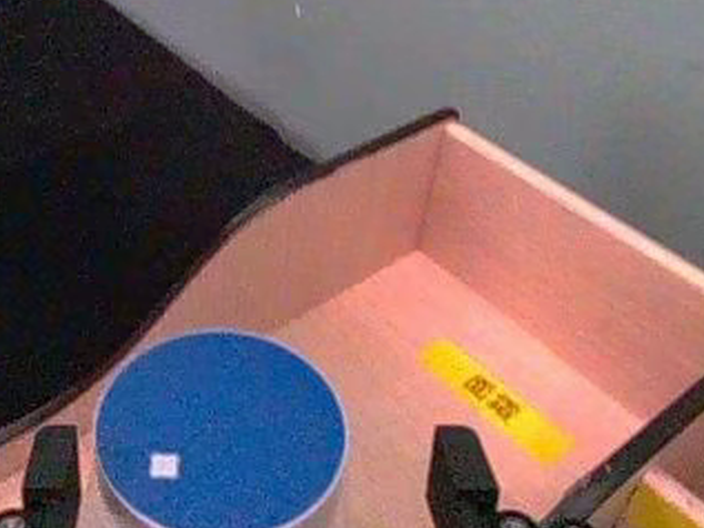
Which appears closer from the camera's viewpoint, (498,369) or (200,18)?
(498,369)

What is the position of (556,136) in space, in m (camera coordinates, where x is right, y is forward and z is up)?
(0.081, 0.366, 0.052)

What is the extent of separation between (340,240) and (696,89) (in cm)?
13.5

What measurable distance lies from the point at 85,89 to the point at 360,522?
372mm

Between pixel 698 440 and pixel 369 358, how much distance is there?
0.092 meters

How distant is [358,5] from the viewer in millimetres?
419

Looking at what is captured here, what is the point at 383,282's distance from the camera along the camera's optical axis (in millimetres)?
304

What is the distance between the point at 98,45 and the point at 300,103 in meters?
0.168

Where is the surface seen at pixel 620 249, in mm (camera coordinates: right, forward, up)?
(72, 252, 5)

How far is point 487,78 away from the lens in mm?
379

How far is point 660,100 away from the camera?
32.4cm

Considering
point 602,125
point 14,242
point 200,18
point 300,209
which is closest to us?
point 300,209

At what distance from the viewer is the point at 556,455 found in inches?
10.30

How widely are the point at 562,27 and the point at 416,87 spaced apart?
0.290 feet

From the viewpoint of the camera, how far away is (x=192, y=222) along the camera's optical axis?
443 mm

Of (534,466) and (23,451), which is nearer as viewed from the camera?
(23,451)

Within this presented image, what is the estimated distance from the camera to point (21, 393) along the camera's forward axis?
35.1cm

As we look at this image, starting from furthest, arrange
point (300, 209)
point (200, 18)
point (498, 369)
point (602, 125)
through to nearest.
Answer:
point (200, 18), point (602, 125), point (498, 369), point (300, 209)

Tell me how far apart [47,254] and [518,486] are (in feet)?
0.847

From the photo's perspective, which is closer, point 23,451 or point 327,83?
point 23,451

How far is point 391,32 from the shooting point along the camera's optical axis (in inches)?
16.15

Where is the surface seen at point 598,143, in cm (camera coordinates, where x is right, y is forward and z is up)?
(9.4, 35.2, 4.7)

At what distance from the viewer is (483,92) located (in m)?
0.384
